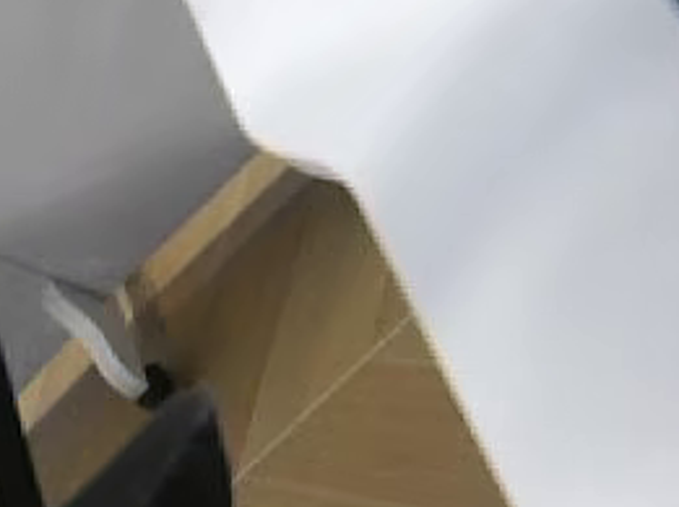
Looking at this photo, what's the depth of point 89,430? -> Estimated at 5.4ft.
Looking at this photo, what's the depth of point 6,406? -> Estimated at 1.7ft.
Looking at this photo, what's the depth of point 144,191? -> Estimated at 5.0ft.
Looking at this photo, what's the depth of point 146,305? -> Estimated at 5.4ft.
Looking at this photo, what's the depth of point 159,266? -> Estimated at 5.3ft.
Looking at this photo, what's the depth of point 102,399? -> Estimated at 5.4ft.
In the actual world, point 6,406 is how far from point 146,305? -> I'd say 3.7ft.
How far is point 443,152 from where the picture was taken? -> That's 1.2ft.
